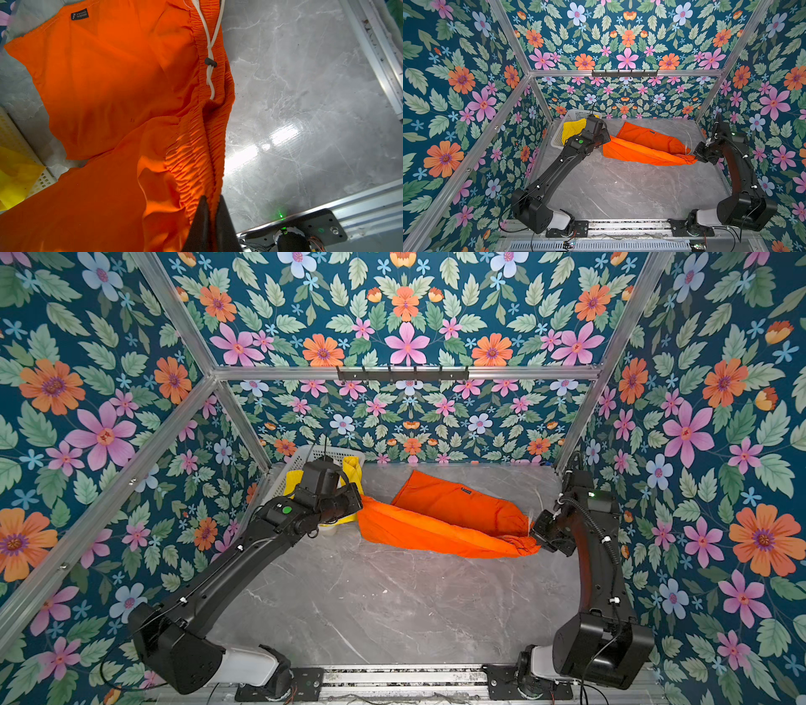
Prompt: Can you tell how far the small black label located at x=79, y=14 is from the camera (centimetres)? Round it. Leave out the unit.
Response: 28

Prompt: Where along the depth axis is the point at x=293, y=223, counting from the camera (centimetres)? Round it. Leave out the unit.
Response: 30

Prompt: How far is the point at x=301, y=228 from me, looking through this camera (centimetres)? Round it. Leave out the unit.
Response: 29

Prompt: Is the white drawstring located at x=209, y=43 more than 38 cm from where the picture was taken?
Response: No.

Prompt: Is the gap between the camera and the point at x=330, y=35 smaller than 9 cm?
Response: No.

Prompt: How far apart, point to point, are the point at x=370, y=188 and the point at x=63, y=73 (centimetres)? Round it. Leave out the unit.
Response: 68

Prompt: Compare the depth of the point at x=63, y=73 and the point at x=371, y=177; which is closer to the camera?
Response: point at x=371, y=177

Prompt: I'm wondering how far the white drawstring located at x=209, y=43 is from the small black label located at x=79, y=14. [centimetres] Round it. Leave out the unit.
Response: 28

